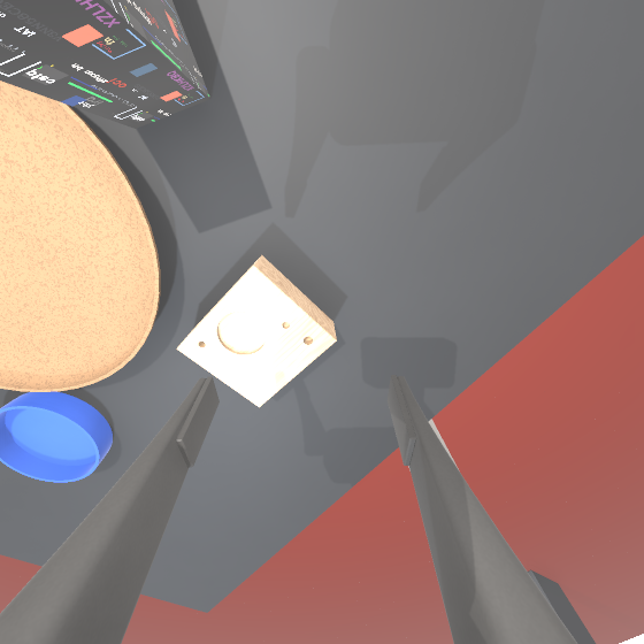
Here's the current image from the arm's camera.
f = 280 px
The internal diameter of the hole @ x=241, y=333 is 3.3 cm.
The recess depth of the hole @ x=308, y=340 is 0.6 cm.
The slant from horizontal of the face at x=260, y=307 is 0 deg.
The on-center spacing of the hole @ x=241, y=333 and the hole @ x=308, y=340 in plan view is 4.4 cm.
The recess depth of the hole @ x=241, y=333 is 0.3 cm.
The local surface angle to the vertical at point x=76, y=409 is 2 deg.
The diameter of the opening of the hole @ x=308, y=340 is 0.6 cm.
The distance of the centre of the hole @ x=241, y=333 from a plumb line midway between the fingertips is 4.3 cm.
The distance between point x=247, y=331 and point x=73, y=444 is 21.6 cm.
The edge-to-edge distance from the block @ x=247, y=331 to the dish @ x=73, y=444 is 12.4 cm.
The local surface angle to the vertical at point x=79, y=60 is 0 deg.
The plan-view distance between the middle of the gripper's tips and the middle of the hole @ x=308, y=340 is 1.4 cm.
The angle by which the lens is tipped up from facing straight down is 25 deg.
